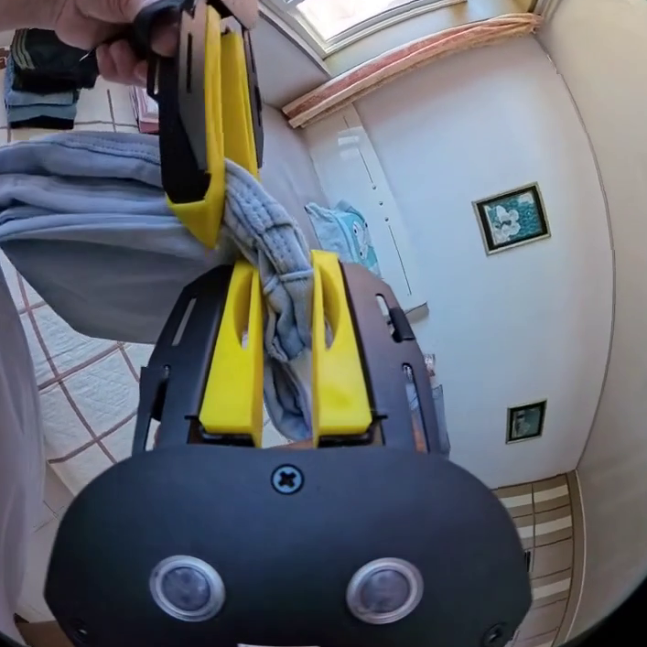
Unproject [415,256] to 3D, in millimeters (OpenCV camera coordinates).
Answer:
(855, -585, 2218)

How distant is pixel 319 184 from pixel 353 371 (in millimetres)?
2390

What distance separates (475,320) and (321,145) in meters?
2.179

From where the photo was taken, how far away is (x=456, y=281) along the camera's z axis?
2.191 meters

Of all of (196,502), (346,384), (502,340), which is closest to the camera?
(196,502)

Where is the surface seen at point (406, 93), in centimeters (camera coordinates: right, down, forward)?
(80.3, -193.5, 160.2)

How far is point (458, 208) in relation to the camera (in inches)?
77.15

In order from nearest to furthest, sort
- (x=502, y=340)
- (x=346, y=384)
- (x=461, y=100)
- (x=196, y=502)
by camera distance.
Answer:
(x=196, y=502) → (x=346, y=384) → (x=461, y=100) → (x=502, y=340)

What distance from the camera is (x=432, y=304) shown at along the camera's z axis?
232.3 centimetres

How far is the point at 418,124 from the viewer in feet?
5.660

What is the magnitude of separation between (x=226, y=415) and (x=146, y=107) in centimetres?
106.2

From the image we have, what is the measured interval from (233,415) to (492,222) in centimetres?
256.5

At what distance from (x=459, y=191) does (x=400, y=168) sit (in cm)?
56.6

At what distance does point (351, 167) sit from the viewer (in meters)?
2.031

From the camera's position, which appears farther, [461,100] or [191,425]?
[461,100]

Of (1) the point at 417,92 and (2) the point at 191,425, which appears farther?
(1) the point at 417,92

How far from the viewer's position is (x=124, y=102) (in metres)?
0.489

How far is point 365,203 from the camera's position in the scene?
2.142 meters

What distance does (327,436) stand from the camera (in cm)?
6.7

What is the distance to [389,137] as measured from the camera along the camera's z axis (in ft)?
6.051

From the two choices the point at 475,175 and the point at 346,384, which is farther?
the point at 475,175

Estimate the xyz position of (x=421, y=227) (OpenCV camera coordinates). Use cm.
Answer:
(89.6, -82.8, 211.3)

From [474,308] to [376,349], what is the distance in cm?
256.9
